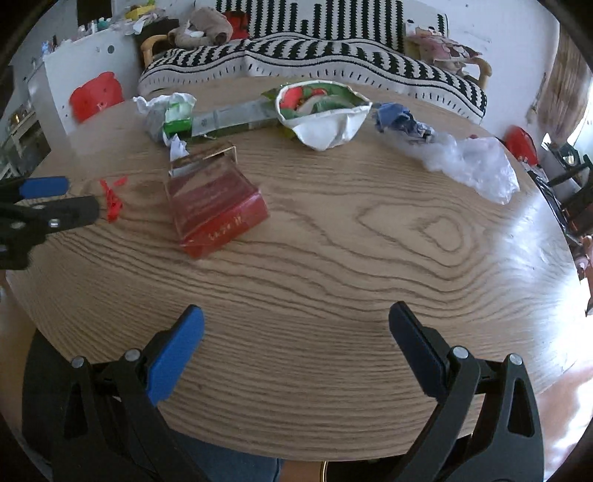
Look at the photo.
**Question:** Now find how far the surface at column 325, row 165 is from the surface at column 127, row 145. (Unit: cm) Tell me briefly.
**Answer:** About 28 centimetres apart.

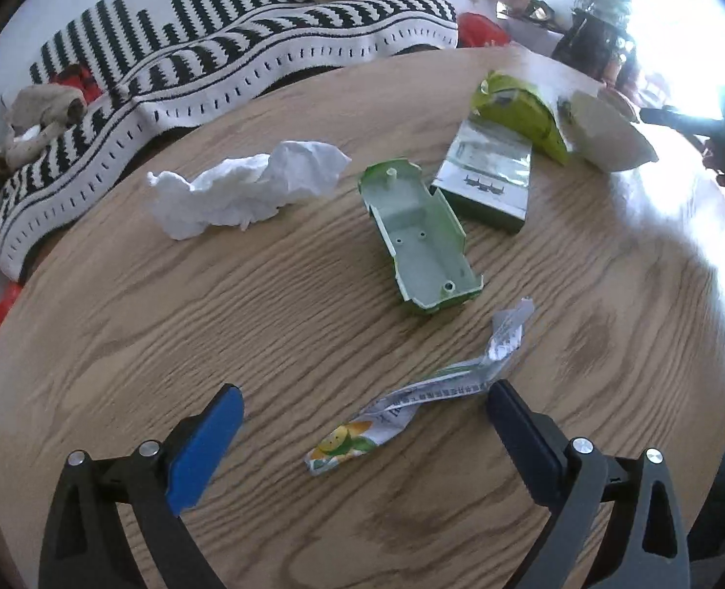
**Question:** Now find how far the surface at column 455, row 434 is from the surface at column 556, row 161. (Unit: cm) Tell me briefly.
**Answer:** About 22 centimetres apart.

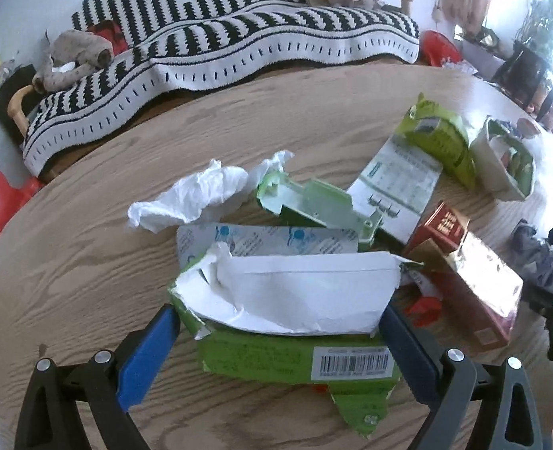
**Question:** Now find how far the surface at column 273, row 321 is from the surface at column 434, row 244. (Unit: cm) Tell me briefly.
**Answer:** About 9 centimetres apart.

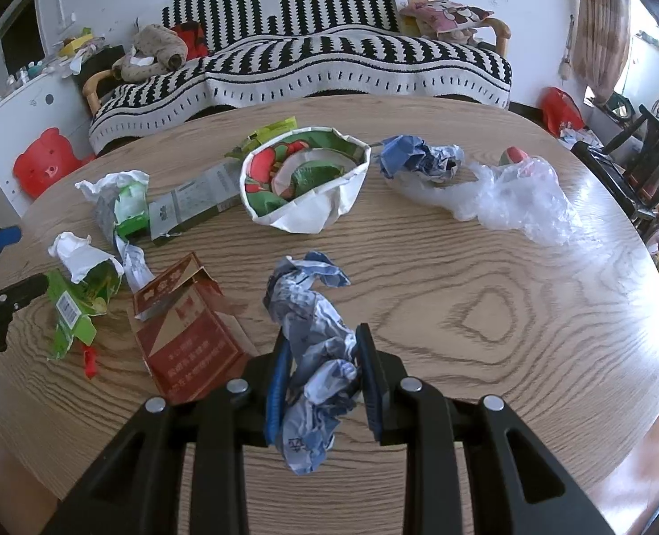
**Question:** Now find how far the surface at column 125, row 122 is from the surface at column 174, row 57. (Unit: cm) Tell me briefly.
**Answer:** About 31 centimetres apart.

